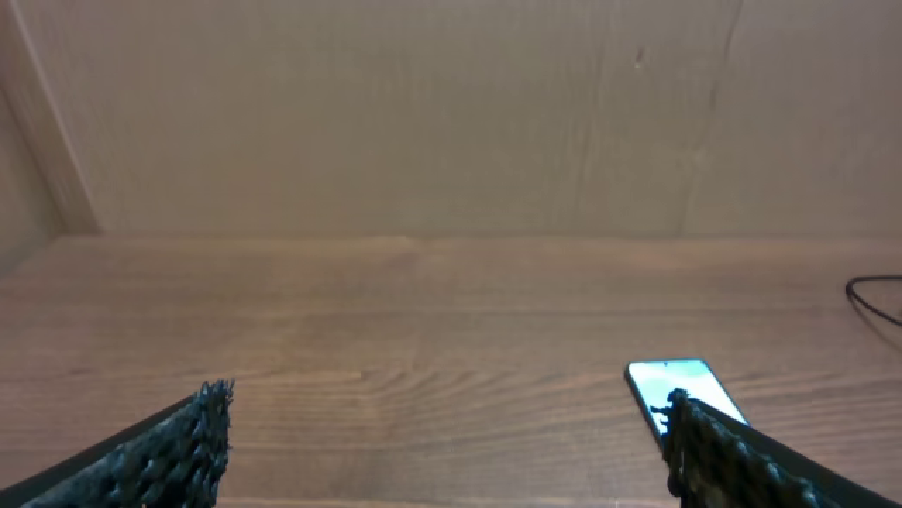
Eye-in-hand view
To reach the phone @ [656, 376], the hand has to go right.
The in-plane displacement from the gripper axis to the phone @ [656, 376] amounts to 18.1 cm to the right and 20.2 cm down.
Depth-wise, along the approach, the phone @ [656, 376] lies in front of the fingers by 24.6 cm.
